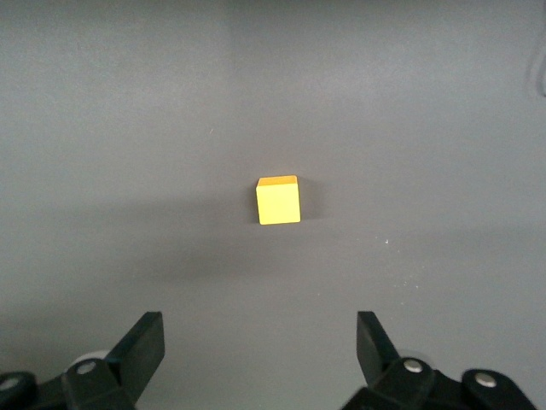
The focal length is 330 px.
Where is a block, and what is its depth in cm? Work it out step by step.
Position in the image: (277, 194)
Endpoints: (276, 177), (279, 223)
Span in pixels = √((279 - 276)² + (223 - 177)²) = 46 px
Real span ≈ 5.9 cm
Depth = focal length · real span / span in pixels = 330 · 5.9 / 46 = 42.3 cm
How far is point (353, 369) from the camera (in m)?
0.54
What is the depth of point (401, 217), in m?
0.46
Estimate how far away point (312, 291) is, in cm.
49.6
